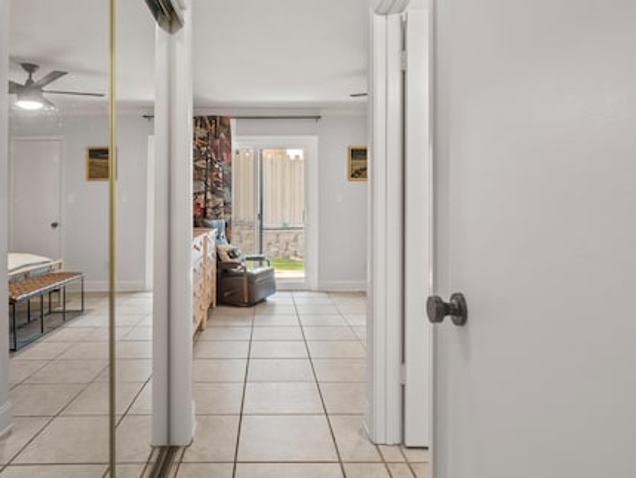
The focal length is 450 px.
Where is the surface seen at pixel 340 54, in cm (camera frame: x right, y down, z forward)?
(19, -168, 403)

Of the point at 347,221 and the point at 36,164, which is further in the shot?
the point at 347,221

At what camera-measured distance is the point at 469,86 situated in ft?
3.17

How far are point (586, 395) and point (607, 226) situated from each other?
0.23 m

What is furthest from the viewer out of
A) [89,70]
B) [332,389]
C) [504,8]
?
[332,389]

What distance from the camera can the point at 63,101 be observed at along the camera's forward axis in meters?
1.01

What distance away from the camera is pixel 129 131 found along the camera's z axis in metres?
1.54

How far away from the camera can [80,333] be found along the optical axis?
119 cm

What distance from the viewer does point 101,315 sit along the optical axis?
1301mm

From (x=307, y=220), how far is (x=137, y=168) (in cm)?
463

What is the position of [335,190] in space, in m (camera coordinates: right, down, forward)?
(0.23, -0.68, 6.26)

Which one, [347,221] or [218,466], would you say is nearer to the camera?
[218,466]

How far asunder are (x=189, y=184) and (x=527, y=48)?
168 cm

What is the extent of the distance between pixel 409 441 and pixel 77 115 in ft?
6.48

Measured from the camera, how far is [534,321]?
2.48 feet

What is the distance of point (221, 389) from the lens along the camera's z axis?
2.87 metres

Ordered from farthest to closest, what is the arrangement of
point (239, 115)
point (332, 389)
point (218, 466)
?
point (239, 115)
point (332, 389)
point (218, 466)

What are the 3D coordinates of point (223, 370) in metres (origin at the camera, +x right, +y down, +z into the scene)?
(-0.68, 0.92, 3.22)

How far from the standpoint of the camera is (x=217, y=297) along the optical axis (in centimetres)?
528

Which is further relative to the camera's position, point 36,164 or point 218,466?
point 218,466

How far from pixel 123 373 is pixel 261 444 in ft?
3.12

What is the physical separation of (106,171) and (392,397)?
1.63 metres

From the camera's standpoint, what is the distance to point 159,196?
1978 mm
